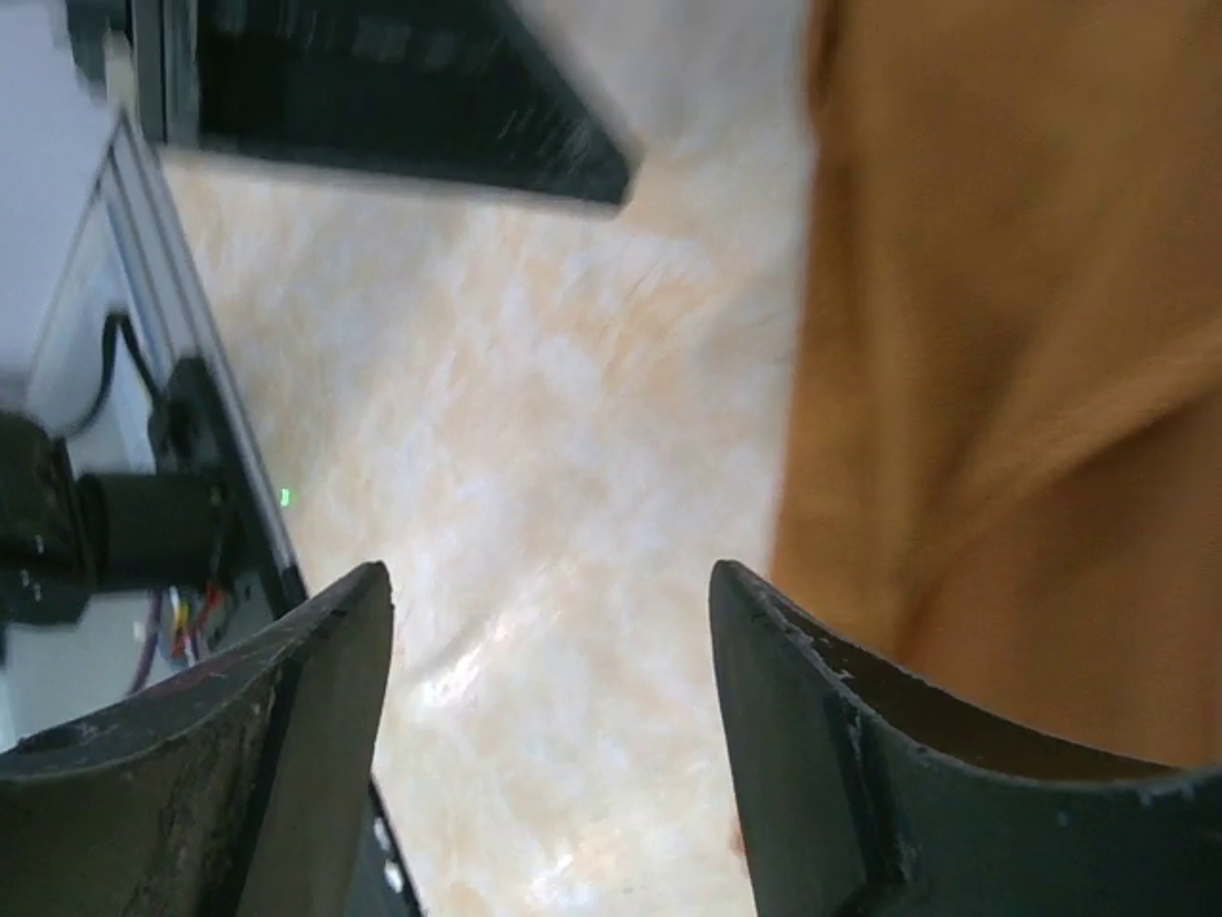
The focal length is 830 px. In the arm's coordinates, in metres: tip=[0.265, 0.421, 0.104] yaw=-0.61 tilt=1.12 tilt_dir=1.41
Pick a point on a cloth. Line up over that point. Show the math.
Cloth: at (1098, 205)
Going straight down, the gripper lands at: (786, 562)
Error right in the image ≈ 0.076 m
Error up in the image ≈ 0.071 m
Image right, in the arm's axes = (cos(yaw), sin(yaw)) = (cos(-0.61), sin(-0.61)) = (0.820, -0.573)
Image up, in the arm's axes = (-sin(yaw), cos(yaw)) = (0.573, 0.820)
Move = error right · image right + error up · image up = 0.076 · (0.820, -0.573) + 0.071 · (0.573, 0.820) = (0.103, 0.015) m
New position = tip + move = (0.265, 0.421) + (0.103, 0.015) = (0.368, 0.436) m
Length of the move = √(0.103² + 0.015²) = 0.104 m
Lined up before the move (within 0.02 m)? 0.104 ≥ 0.02, so no
